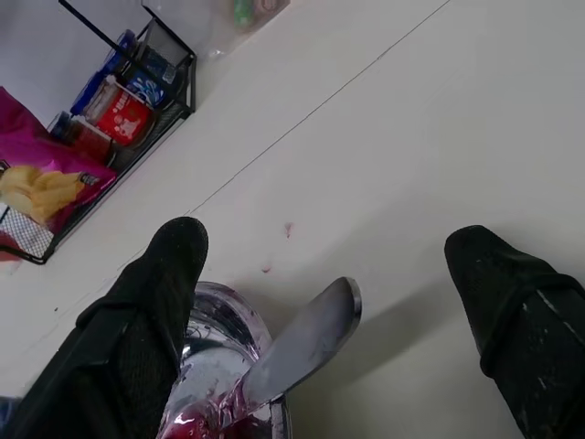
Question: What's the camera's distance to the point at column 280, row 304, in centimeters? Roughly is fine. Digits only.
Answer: 15

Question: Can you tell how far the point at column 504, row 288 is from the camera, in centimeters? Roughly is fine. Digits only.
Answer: 7

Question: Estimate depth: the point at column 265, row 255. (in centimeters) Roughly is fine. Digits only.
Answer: 17

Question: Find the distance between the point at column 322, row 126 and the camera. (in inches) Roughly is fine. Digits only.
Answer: 8

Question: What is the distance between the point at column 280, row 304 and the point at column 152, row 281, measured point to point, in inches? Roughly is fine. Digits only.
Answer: 3

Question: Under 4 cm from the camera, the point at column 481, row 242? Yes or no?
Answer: No.

